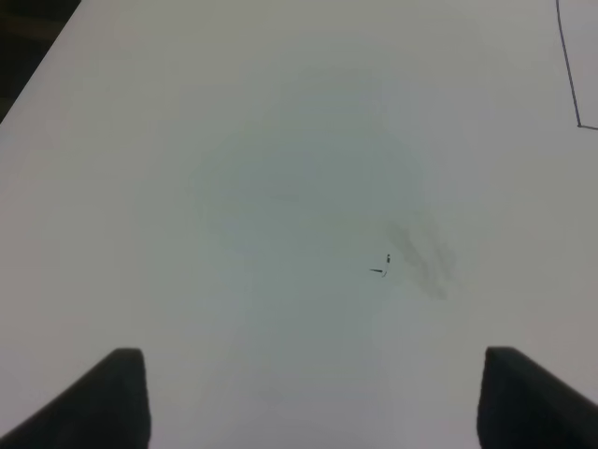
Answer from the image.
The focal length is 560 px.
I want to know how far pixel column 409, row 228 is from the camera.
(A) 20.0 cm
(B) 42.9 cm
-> B
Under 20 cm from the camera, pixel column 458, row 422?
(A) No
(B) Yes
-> B
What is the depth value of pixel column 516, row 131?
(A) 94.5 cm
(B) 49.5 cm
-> B
